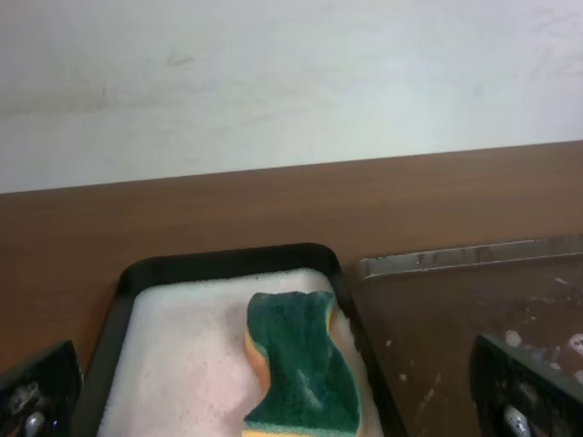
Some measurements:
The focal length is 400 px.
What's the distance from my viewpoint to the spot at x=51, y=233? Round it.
Roughly 48cm.
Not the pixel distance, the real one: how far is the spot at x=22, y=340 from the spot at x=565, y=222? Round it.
I'd say 58cm.
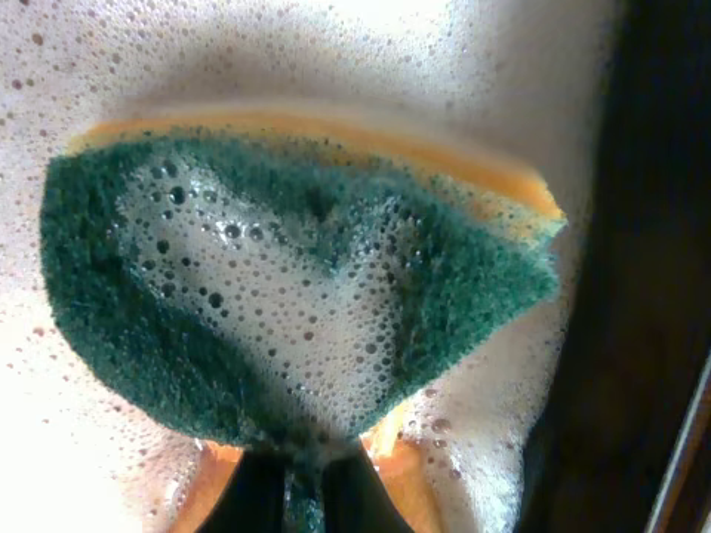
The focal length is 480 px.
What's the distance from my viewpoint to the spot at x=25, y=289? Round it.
Roughly 8cm.
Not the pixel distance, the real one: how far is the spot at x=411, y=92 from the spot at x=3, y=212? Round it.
I'd say 8cm.
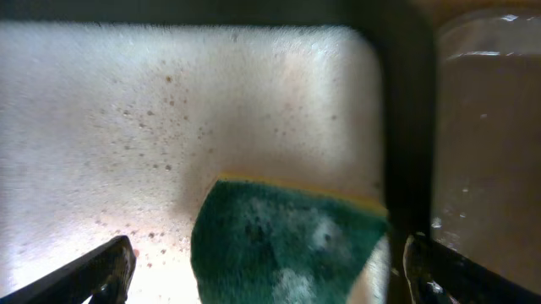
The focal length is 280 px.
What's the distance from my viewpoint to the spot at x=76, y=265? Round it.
Roughly 7cm.
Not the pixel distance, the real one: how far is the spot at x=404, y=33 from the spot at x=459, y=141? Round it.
I'd say 6cm.
